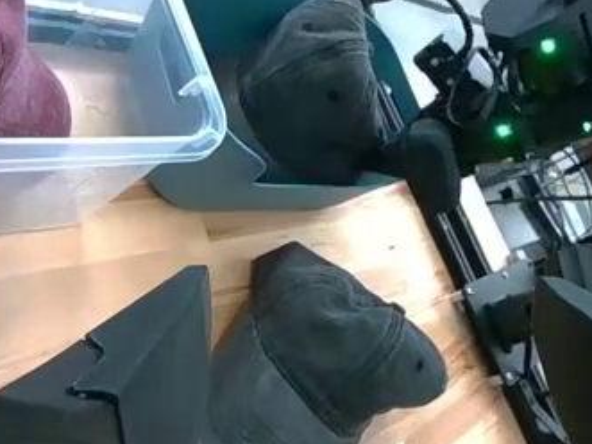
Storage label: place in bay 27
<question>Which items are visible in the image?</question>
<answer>Dark caps, a clear container, a teal bin, a maroon item, gripper fingers and robotic equipment.</answer>
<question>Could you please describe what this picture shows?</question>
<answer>A robotic workspace is seen from a gripper's camera, with a dark cap on a wooden surface near a clear container and a teal bin that holds another dark cap.</answer>
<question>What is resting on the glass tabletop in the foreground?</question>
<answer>The surface is wooden; a dark cap rests there.</answer>
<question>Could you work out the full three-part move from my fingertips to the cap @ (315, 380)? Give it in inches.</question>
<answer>left by 1.6 inches; down by 8.6 inches; forward by 10.6 inches</answer>
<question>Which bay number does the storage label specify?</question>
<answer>The label specifies bay 27.</answer>
